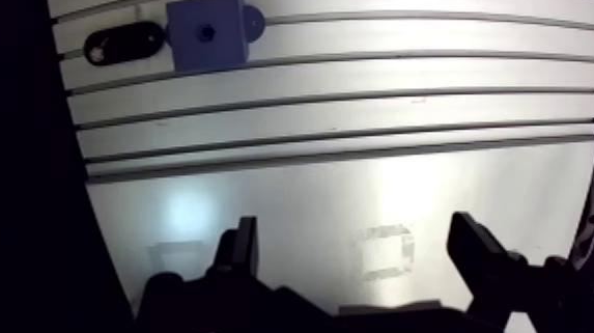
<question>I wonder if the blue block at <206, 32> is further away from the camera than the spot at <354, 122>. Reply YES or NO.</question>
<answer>NO</answer>
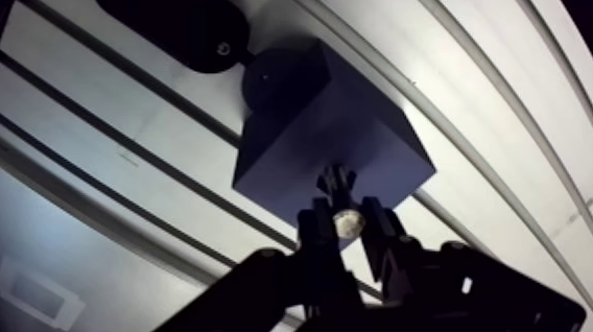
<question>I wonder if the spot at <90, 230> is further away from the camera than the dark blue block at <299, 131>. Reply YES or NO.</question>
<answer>YES</answer>
